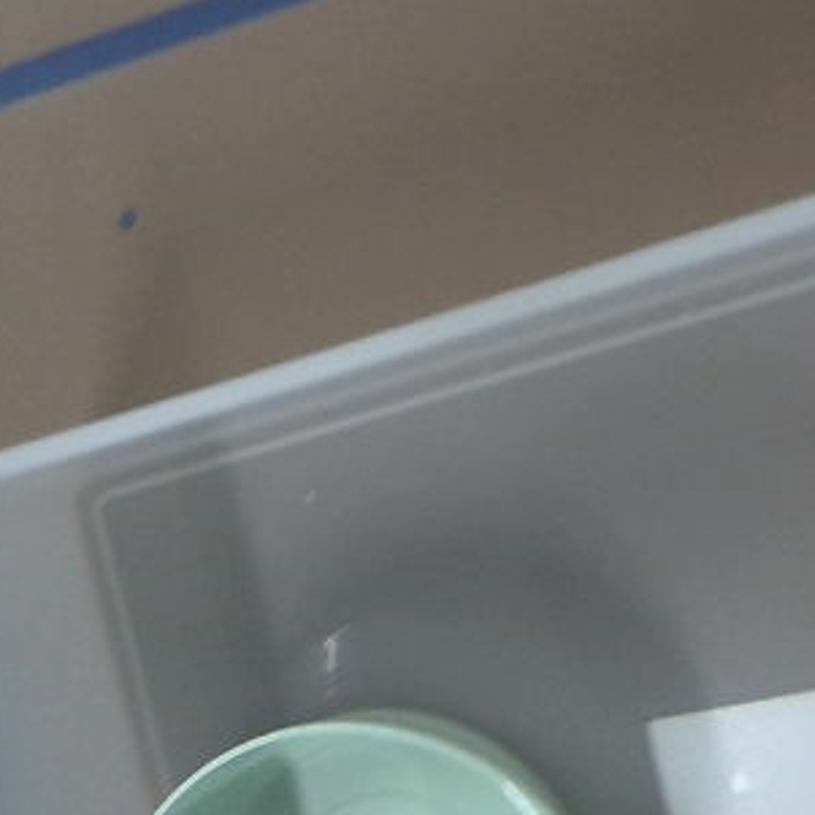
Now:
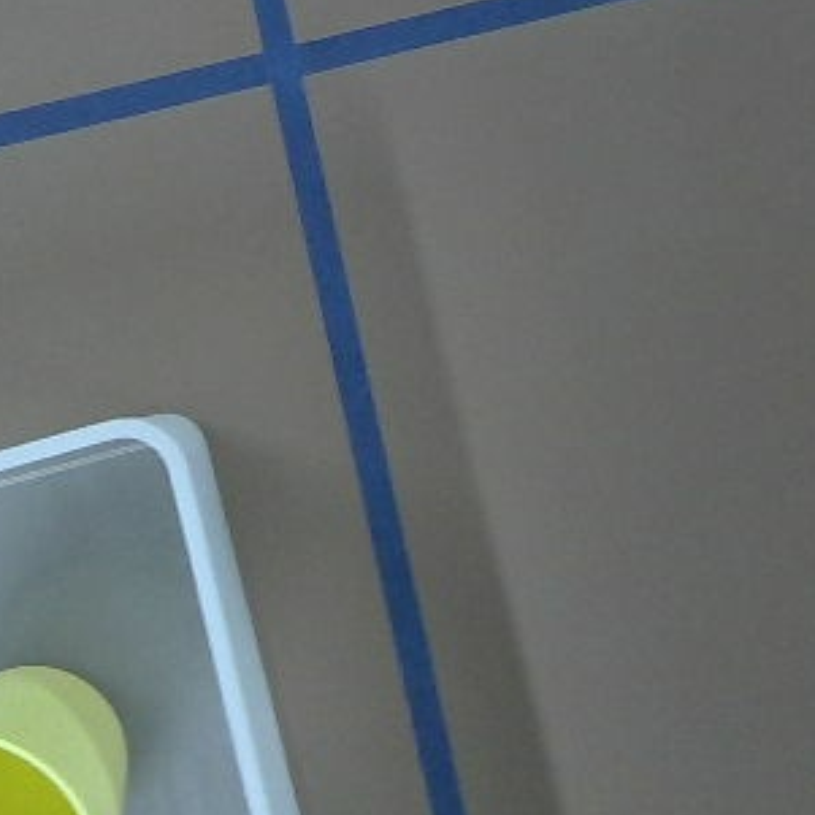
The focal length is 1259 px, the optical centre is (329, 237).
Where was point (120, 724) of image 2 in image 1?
out of view
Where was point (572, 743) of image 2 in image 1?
out of view
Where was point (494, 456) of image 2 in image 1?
out of view
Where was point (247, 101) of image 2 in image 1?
out of view
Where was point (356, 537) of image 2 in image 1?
out of view
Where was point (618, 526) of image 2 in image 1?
out of view
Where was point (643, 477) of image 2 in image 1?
out of view
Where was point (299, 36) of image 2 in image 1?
out of view
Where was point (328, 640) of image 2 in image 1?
out of view
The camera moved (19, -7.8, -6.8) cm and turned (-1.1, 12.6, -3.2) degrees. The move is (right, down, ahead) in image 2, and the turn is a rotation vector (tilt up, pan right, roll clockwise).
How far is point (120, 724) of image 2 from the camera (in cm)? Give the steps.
Same point in image 1: out of view, so can't triangulate
Depth ~ 38.2 cm
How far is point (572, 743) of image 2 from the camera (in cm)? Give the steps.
Same point in image 1: out of view, so can't triangulate
Depth ~ 38.5 cm
